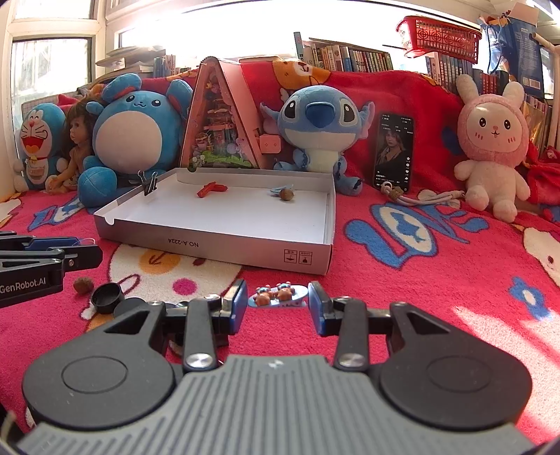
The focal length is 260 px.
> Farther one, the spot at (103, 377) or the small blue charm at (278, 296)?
The small blue charm at (278, 296).
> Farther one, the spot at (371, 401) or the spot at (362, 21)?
The spot at (362, 21).
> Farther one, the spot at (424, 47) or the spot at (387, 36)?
The spot at (387, 36).
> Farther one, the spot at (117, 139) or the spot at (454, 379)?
The spot at (117, 139).
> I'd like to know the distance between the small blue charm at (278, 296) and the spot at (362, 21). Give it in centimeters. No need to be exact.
About 76 centimetres.
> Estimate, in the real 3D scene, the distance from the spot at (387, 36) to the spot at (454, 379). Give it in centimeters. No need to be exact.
About 75 centimetres.
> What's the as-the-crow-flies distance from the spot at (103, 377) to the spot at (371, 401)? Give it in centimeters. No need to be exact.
About 6 centimetres.
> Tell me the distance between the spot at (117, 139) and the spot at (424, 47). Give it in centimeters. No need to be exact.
About 68 centimetres.
